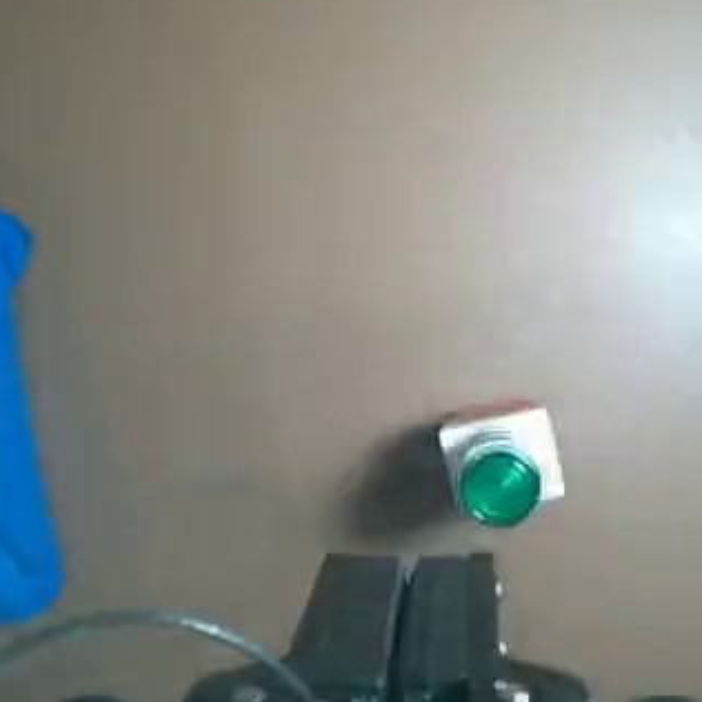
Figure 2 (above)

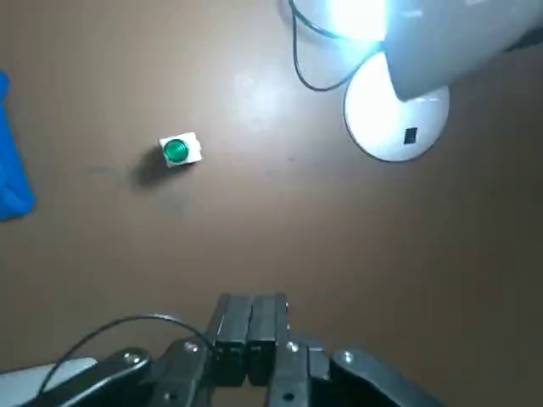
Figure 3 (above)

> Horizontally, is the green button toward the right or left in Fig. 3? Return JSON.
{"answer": "left"}
